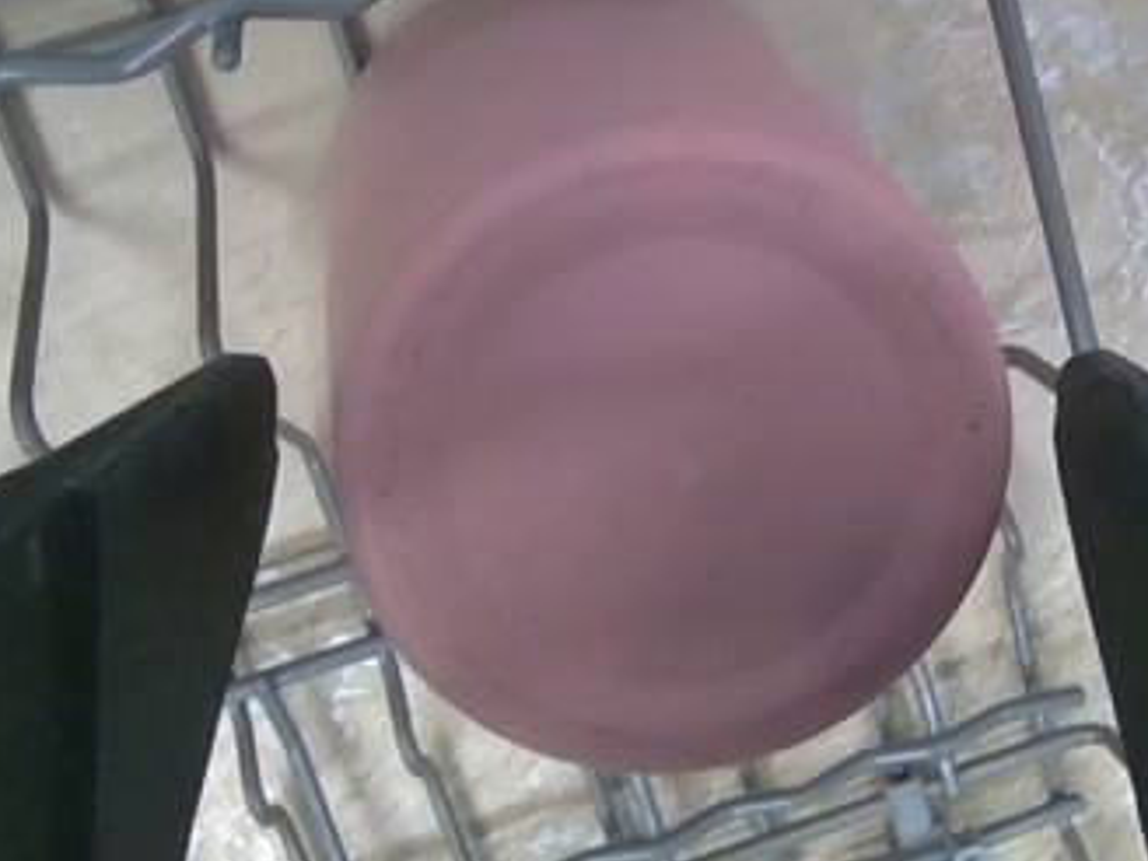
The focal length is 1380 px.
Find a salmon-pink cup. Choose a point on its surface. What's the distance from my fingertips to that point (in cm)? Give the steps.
Where the fingertips would meet: at (663, 382), depth ≈ 15.0 cm
Salmon-pink cup: at (670, 393), depth ≈ 11.7 cm
Forward = object depth - fingertip depth = 11.7 - 15.0 = -3.3 cm
Right of the fingertips ≈ 0.1 cm
Down from the fingertips ≈ -0.2 cm
Total distance = sqrt(forward^2 + right^2 + down^2) = sqrt((-3.3)^2 + 0.1^2 + (-0.2)^2) = 3.3 cm
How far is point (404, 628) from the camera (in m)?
0.119
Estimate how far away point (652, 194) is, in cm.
11.4
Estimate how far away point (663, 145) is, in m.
0.114
